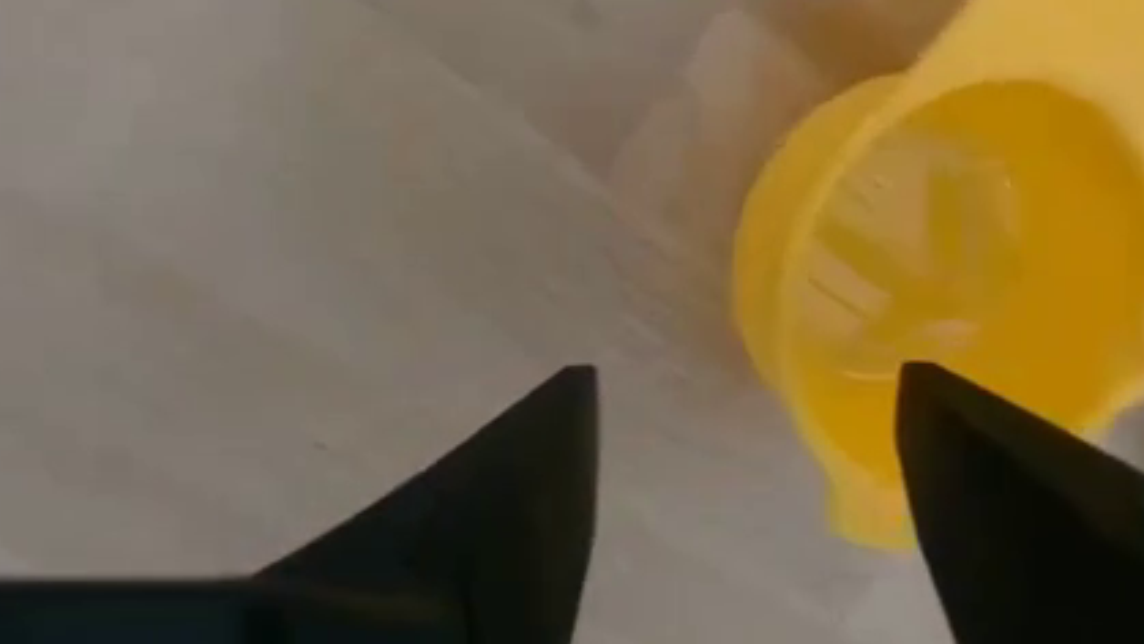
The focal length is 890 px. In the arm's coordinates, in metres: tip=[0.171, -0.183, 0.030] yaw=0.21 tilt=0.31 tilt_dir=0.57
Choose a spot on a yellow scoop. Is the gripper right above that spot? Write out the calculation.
Yellow scoop: at (962, 238)
Where the gripper would land: (673, 324)
Offset right in the picture ≈ 0.041 m
Offset up in the picture ≈ 0.014 m
Picture right, in the arm's axes = (cos(yaw), sin(yaw)) = (cos(0.21), sin(0.21)) = (0.978, 0.208)
Picture up, in the arm's axes = (-sin(yaw), cos(yaw)) = (-0.208, 0.978)
Move = offset right × picture right + offset up × picture up = 0.041 × (0.978, 0.208) + 0.014 × (-0.208, 0.978) = (0.037, 0.022) m
New position = tip + move = (0.171, -0.183) + (0.037, 0.022) = (0.208, -0.161) m
Distance to move = √(0.037² + 0.022²) = 0.043 m
Lined up (within 0.02 m)? 0.043 ≥ 0.02, so no
